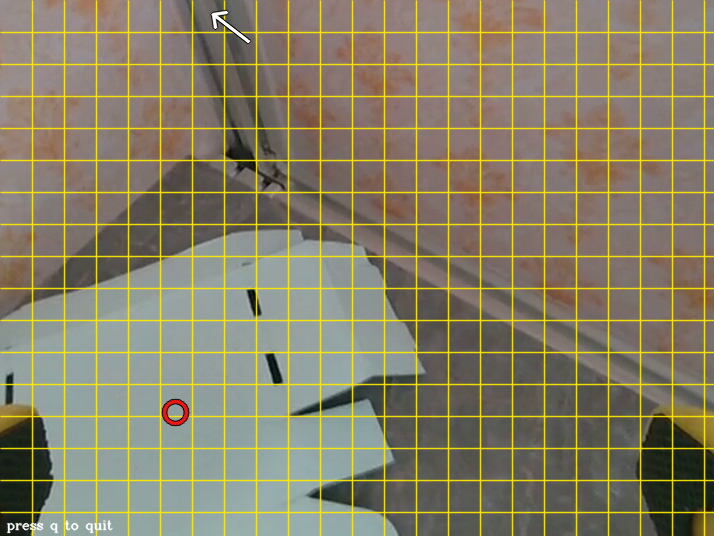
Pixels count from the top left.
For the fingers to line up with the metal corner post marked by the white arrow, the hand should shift 8.6 centimeters left.
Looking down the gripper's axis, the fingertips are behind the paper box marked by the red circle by 16.9 centimeters.
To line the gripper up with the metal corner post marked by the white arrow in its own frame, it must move 1.4 centimeters up.
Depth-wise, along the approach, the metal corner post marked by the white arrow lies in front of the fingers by 34.8 centimeters.
